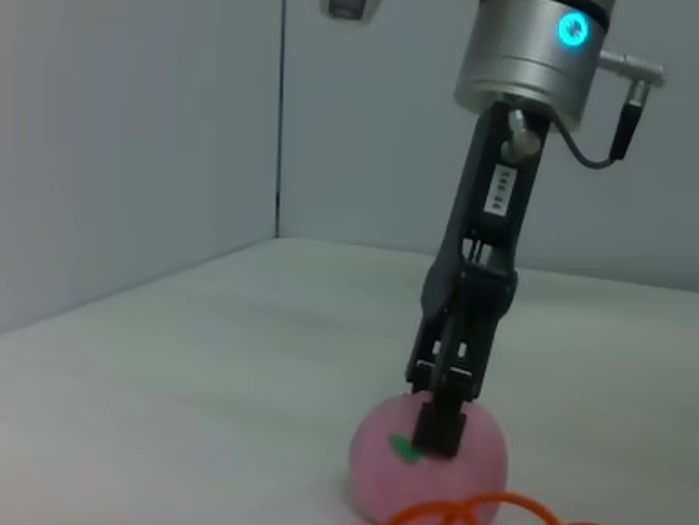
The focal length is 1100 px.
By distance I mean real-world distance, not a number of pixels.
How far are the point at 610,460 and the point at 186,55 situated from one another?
432mm

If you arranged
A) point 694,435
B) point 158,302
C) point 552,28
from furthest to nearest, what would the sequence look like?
point 158,302 > point 694,435 > point 552,28

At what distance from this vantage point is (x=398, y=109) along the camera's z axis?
2.918 feet

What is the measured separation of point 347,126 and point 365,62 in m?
0.054

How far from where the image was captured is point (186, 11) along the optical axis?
78.2 cm

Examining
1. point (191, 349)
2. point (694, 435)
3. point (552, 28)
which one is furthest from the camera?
point (191, 349)

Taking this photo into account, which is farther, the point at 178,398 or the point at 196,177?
the point at 196,177

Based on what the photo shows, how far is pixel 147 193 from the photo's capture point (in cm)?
77.5

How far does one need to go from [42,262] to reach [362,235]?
1.026 feet

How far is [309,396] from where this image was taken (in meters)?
0.585

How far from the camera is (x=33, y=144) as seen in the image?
0.664m

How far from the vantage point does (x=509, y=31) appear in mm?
435

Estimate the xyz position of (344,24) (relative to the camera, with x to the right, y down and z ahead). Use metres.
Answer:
(-0.004, -0.191, 0.885)

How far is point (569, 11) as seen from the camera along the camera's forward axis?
0.433m

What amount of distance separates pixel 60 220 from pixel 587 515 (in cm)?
38.7

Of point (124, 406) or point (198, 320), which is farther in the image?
point (198, 320)

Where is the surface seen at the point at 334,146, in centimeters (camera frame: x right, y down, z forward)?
(-1.2, -9.6, 91.4)

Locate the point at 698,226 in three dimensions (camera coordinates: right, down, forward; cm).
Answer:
(25.6, -2.7, 83.3)

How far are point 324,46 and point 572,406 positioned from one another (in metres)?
0.420

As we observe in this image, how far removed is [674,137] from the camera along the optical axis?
82.4 cm

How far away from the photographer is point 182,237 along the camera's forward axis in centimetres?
82.2

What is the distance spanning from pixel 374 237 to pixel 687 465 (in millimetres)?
437
